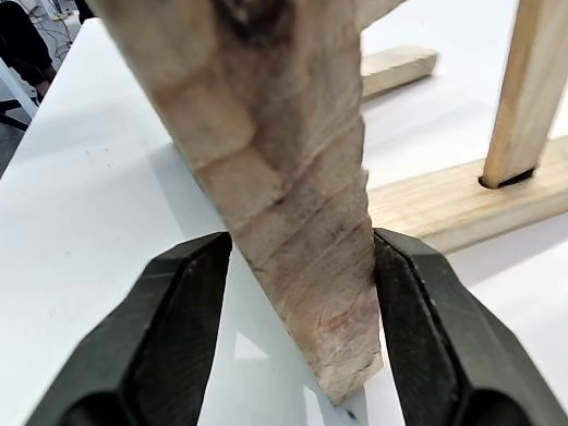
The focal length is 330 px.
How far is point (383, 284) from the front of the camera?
88mm

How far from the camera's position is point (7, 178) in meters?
0.289

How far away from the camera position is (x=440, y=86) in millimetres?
279

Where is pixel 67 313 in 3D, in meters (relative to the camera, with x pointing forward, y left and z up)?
(0.177, 0.115, -0.053)

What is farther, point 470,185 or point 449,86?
point 449,86

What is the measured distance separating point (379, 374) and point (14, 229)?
0.256 m

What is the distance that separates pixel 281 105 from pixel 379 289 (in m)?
0.059

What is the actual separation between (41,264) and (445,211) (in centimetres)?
23.4

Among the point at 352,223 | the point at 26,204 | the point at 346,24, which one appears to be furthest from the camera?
the point at 26,204

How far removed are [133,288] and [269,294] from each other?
3.0 cm

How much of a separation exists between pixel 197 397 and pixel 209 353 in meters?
0.011

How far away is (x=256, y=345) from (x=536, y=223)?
5.99 inches

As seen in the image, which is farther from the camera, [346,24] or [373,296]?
[373,296]

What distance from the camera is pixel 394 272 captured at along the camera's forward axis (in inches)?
3.13

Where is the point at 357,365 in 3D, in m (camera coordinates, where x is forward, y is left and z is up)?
(0.113, -0.025, -0.053)

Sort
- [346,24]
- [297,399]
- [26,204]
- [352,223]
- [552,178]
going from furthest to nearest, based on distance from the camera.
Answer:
[26,204], [552,178], [297,399], [352,223], [346,24]

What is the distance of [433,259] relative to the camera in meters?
0.074

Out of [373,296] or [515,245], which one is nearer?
[373,296]

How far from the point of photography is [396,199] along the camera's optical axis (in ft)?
0.541

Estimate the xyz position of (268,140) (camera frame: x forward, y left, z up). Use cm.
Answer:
(6.3, 0.3, 1.4)

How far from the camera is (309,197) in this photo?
2.81 inches

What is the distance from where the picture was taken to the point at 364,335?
0.105 meters

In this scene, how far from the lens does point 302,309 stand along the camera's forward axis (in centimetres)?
8.7
